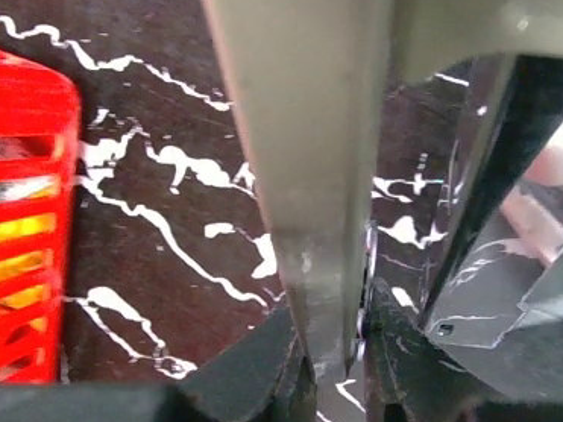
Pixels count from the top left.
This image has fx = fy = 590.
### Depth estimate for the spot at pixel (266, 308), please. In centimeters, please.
Depth: 20.5 cm.

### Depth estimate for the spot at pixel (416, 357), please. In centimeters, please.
Depth: 9.0 cm.

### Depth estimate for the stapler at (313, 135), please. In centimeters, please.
Depth: 4.9 cm.

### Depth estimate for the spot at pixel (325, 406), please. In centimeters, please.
Depth: 20.0 cm.

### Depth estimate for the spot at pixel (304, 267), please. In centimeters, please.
Depth: 7.2 cm.

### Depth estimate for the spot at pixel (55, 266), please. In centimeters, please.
Depth: 23.0 cm.

